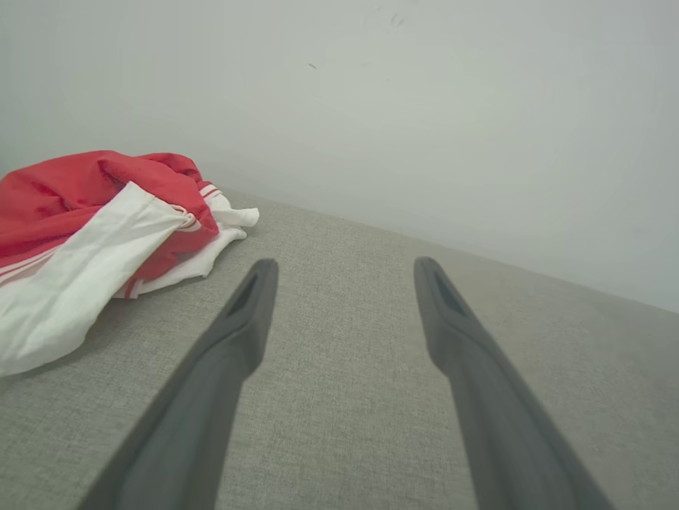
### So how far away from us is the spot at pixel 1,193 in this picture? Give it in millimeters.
285 mm

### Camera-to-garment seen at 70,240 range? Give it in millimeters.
222 mm

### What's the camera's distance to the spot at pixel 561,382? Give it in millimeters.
300 mm

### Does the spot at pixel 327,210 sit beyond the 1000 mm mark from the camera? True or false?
false

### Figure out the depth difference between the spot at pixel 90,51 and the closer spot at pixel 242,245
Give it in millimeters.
207 mm

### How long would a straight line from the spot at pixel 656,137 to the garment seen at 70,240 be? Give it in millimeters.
782 mm

